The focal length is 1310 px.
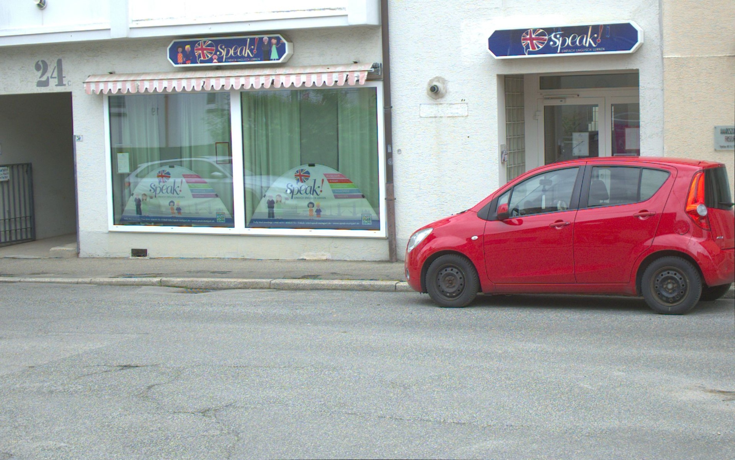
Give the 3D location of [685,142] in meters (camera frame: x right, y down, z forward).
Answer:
(3.99, -1.03, 16.37)

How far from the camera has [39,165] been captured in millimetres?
23439

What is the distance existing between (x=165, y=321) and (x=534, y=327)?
157 inches

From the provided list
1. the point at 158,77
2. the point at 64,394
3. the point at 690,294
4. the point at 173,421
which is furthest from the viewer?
the point at 158,77

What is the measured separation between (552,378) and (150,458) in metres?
3.40

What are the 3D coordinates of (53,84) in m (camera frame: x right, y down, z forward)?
(-4.93, -2.20, 20.72)

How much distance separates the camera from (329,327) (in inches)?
510

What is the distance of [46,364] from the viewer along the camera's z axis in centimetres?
1153

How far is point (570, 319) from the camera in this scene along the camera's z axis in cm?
1320

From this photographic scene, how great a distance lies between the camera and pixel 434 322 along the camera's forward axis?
515 inches

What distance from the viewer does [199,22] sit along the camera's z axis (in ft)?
62.4

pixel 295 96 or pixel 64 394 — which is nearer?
pixel 64 394

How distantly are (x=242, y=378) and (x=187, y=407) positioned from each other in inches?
41.8

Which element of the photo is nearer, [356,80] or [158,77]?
[356,80]

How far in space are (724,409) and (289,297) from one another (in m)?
8.18

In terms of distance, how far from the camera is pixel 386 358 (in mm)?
10998

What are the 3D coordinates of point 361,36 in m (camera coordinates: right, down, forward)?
(-0.04, -2.61, 18.24)

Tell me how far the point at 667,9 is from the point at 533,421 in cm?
928

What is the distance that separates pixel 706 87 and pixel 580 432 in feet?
29.8

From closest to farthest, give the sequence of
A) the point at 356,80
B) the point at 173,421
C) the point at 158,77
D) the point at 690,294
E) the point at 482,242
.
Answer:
the point at 173,421 < the point at 690,294 < the point at 482,242 < the point at 356,80 < the point at 158,77

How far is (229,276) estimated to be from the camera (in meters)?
17.8

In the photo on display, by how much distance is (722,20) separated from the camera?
52.6 feet

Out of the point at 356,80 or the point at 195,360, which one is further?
the point at 356,80
